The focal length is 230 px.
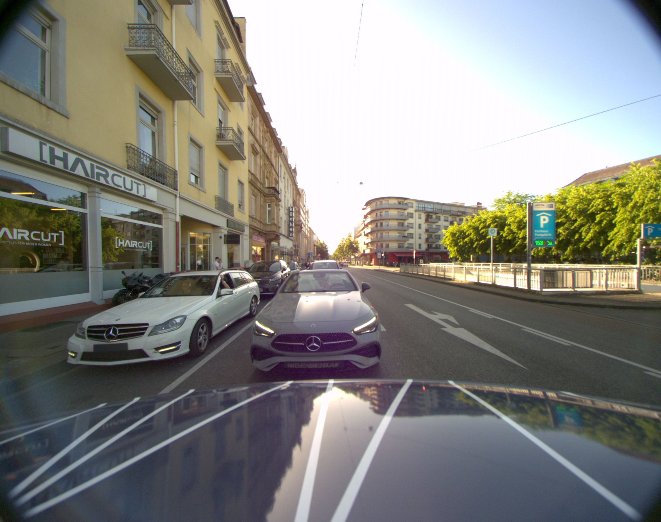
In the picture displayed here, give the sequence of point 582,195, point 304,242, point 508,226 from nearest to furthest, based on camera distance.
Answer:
point 582,195, point 508,226, point 304,242

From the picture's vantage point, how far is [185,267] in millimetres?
13370

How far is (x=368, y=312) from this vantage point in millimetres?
3914

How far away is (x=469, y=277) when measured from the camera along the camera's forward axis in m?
14.4

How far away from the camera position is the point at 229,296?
5494 millimetres

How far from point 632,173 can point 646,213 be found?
3.81 meters

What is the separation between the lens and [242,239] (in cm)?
1794

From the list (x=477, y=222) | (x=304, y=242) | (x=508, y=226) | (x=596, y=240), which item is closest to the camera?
(x=596, y=240)

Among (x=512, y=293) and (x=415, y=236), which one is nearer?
(x=512, y=293)

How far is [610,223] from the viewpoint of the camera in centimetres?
1639

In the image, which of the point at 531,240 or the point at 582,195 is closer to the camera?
the point at 531,240

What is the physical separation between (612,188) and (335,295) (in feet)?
78.9

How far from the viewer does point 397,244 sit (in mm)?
61445

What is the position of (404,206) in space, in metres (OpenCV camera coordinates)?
(19.01, -14.96, 60.64)

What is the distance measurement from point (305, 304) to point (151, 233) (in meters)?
8.79

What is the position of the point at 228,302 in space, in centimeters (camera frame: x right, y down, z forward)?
(-223, 84, 501)

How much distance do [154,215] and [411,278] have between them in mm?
19188

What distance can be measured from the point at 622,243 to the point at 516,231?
30.1ft

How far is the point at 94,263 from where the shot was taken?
664 cm

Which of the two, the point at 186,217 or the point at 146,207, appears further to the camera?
the point at 186,217

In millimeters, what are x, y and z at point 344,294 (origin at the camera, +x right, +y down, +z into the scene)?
(335, 777, 5923)

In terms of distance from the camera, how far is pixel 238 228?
55.5 feet

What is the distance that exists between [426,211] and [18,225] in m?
69.7
